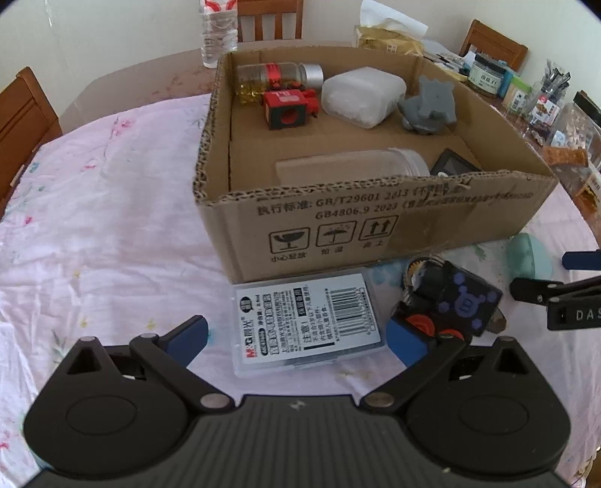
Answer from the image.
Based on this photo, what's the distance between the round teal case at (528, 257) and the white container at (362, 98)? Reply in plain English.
The distance separating the round teal case and the white container is roughly 20.3 cm.
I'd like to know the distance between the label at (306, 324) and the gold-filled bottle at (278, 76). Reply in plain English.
Measured in 3D, the distance from the label to the gold-filled bottle is 23.7 cm.
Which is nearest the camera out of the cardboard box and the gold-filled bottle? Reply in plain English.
Between the cardboard box and the gold-filled bottle, the one closer to the camera is the cardboard box.
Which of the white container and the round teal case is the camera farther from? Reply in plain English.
For the white container versus the round teal case, the deeper object is the white container.
